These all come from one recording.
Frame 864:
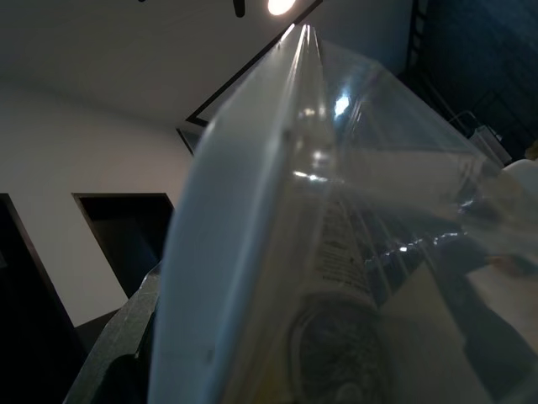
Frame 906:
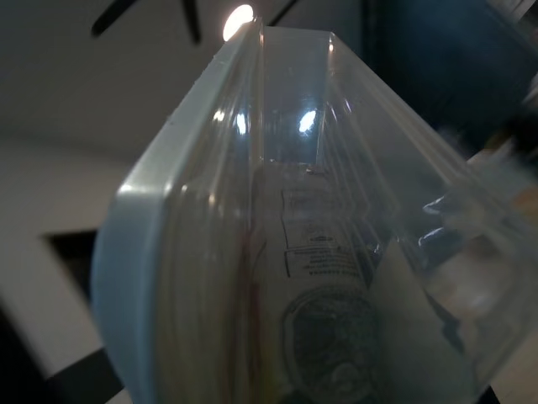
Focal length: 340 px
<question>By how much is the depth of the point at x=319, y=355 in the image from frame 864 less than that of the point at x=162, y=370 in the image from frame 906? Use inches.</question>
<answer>1.0</answer>
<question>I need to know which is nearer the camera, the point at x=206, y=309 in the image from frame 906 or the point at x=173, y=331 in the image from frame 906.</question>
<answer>point at x=173, y=331 in the image from frame 906</answer>
